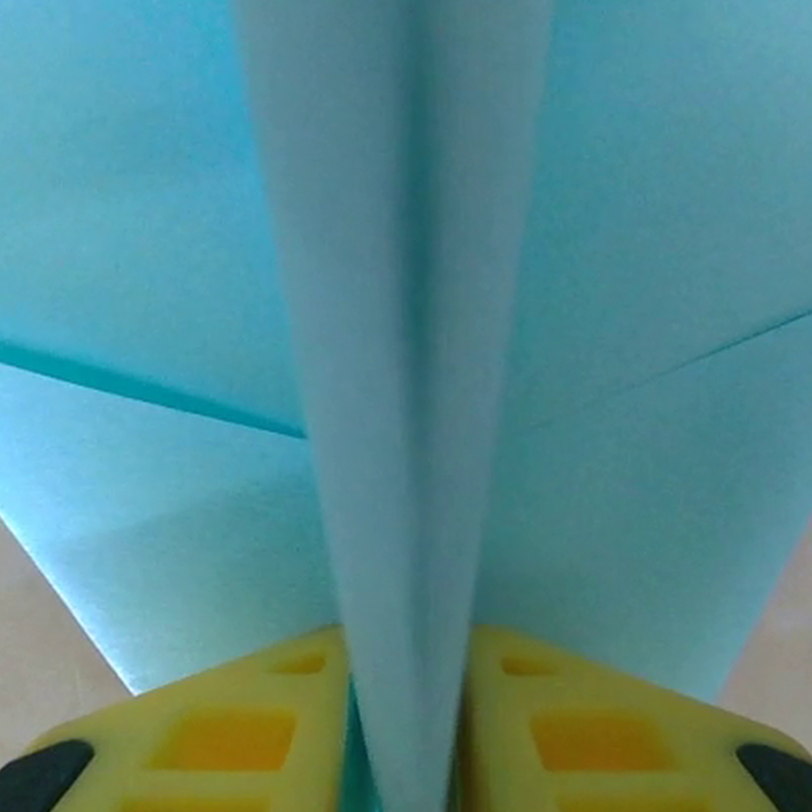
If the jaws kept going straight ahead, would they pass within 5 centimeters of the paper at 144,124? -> No
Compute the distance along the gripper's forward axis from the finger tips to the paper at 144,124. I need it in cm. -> 0.9 centimeters
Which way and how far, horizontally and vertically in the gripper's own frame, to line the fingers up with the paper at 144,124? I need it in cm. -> Left: 2.6 centimeters; up: 6.0 centimeters
